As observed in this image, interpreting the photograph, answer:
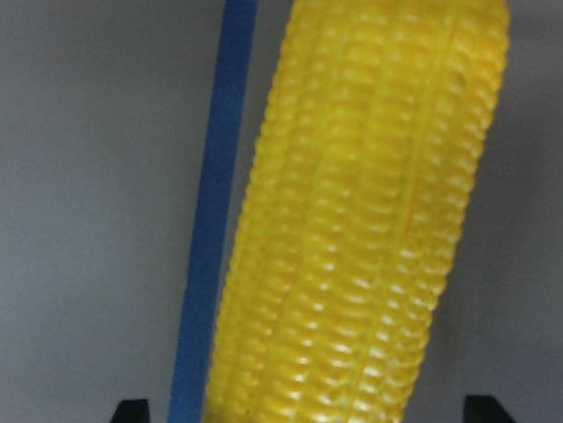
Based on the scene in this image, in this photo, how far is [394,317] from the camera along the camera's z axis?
0.126 m

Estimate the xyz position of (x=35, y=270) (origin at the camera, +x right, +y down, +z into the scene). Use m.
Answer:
(-0.078, 0.019, 0.181)

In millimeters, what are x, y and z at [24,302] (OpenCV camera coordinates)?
(-82, 29, 182)

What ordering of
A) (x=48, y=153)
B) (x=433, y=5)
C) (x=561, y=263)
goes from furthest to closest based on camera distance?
(x=48, y=153) → (x=561, y=263) → (x=433, y=5)

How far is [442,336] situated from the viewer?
0.541 ft

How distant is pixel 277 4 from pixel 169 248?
8.0 centimetres

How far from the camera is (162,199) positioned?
17.6cm

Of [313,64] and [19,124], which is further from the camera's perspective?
[19,124]

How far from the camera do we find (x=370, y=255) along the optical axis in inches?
4.91

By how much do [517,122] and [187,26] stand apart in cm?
10.0

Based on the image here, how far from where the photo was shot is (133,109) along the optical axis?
178 mm

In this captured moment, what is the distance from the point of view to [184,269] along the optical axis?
0.574ft

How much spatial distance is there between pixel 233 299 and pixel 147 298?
49mm

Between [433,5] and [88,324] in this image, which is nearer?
[433,5]

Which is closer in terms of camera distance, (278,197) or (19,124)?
(278,197)

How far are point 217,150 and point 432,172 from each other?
72 mm

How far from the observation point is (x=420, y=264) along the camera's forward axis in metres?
0.127

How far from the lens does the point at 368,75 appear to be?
0.410ft

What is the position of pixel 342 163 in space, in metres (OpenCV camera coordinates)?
(0.013, -0.010, 0.126)

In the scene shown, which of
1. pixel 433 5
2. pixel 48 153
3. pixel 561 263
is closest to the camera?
pixel 433 5

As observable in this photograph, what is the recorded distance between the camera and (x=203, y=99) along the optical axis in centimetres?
17.5

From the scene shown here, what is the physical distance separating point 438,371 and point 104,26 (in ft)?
0.472

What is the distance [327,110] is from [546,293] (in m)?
0.084
